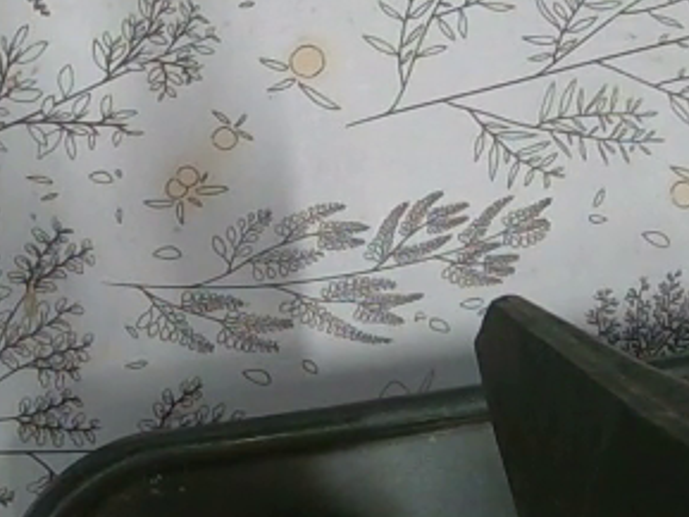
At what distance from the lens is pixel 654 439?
0.100 m

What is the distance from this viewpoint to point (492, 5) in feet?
0.774

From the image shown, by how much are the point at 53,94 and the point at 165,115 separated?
26mm

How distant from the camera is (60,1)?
0.672 ft

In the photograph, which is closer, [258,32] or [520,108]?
[258,32]

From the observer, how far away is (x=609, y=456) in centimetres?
11.0

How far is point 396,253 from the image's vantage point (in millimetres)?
233

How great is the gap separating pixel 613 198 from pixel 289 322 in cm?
9.1

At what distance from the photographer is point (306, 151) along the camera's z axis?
8.84 inches

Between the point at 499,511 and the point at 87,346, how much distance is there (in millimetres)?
112

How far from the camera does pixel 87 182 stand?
21.0 cm

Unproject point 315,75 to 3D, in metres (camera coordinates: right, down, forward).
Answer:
(-0.007, -0.045, 0.224)

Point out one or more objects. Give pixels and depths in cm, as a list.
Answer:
- leaf-patterned worktop (239, 94): 21.9 cm

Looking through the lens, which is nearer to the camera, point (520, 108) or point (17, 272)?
point (17, 272)

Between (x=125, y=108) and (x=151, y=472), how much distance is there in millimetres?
84

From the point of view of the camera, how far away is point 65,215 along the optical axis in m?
0.209

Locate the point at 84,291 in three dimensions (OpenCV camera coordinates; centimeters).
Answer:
(-6.1, 0.8, 21.1)

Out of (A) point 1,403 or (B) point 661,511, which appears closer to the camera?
(B) point 661,511
